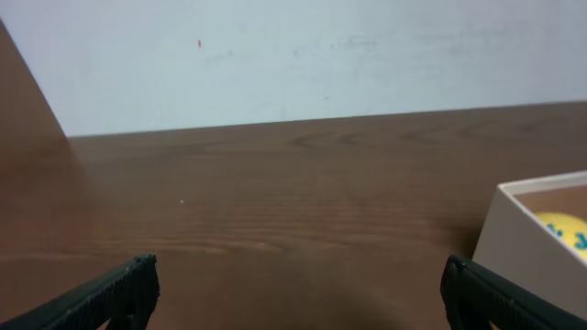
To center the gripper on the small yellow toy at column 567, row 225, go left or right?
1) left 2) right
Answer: 2) right
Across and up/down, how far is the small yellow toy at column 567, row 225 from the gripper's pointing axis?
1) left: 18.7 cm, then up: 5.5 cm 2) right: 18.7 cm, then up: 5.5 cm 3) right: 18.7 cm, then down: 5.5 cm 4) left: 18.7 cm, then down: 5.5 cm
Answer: 3) right: 18.7 cm, then down: 5.5 cm
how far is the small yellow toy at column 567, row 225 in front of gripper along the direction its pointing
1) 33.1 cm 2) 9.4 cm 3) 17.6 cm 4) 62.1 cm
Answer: 2) 9.4 cm
